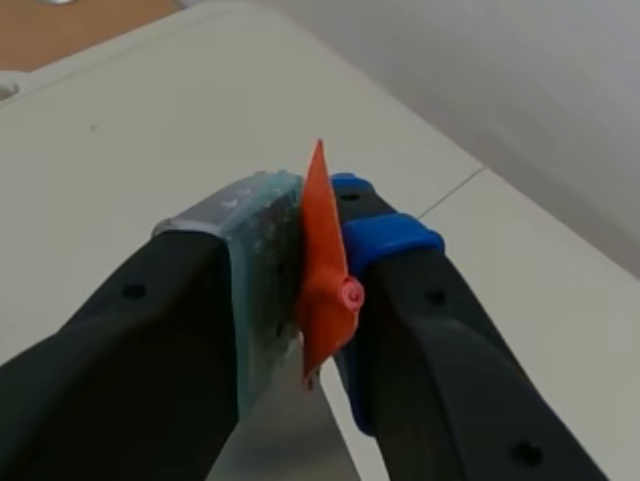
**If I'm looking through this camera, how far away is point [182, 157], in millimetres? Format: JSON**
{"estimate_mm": 549}

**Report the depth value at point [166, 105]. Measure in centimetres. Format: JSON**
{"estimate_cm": 57.7}

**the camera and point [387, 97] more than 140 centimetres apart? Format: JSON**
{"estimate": false}

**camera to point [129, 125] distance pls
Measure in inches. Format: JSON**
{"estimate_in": 22.1}

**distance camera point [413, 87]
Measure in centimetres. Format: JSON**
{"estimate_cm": 78.1}

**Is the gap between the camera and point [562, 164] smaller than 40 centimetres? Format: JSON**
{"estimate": false}

